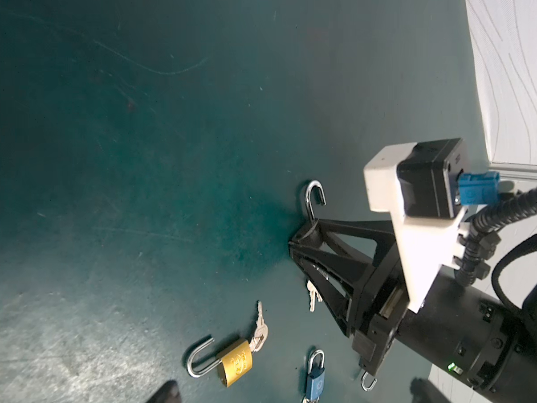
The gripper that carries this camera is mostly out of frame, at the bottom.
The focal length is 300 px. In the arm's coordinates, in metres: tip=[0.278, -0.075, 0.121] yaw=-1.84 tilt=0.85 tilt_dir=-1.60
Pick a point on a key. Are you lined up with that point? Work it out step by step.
Key: pixel (260, 334)
Spot straight below the gripper: (137, 283)
Gap right in the image ≈ 0.082 m
Gap up in the image ≈ -0.070 m
Image right, in the arm's axes = (cos(yaw), sin(yaw)) = (cos(-1.84), sin(-1.84)) = (-0.266, -0.964)
Image up, in the arm's axes = (-sin(yaw), cos(yaw)) = (0.964, -0.266)
Move = gap right · image right + gap up · image up = 0.082 · (-0.266, -0.964) + (-0.070) · (0.964, -0.266) = (-0.089, -0.060) m
New position = tip + move = (0.278, -0.075) + (-0.089, -0.060) = (0.189, -0.135) m
Distance to move = √((-0.089)² + (-0.060)²) = 0.107 m
Lined up (within 0.02 m)? 0.107 ≥ 0.02, so no
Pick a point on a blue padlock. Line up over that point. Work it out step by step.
Blue padlock: pixel (313, 369)
Spot straight below the gripper: (137, 283)
Gap right in the image ≈ 0.158 m
Gap up in the image ≈ -0.151 m
Image right, in the arm's axes = (cos(yaw), sin(yaw)) = (cos(-1.84), sin(-1.84)) = (-0.266, -0.964)
Image up, in the arm's axes = (-sin(yaw), cos(yaw)) = (0.964, -0.266)
Move = gap right · image right + gap up · image up = 0.158 · (-0.266, -0.964) + (-0.151) · (0.964, -0.266) = (-0.188, -0.112) m
New position = tip + move = (0.278, -0.075) + (-0.188, -0.112) = (0.090, -0.187) m
Distance to move = √((-0.188)² + (-0.112)²) = 0.219 m
Already lined up (within 0.02 m)? 0.219 ≥ 0.02, so no
